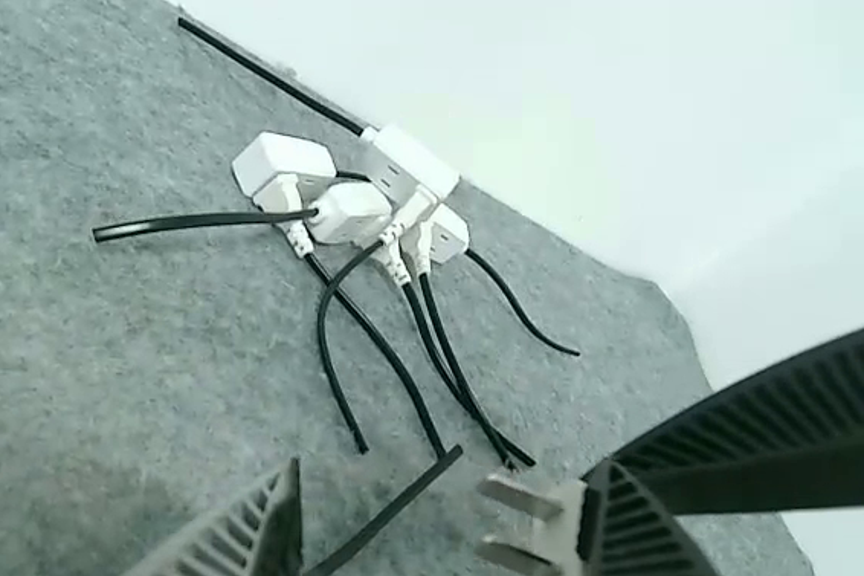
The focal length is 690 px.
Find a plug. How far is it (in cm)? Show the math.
Position in the image: (353, 208)
Edges: (349, 182), (349, 242)
Size in the image = 242 - 182 = 60 px
Real size ≈ 3.4 cm
Distance from the camera = focal length · real size / size in the image = 690 · 3.4 / 60 = 39.1 cm
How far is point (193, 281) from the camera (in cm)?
29.2
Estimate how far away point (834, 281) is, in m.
0.65
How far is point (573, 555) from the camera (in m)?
0.13
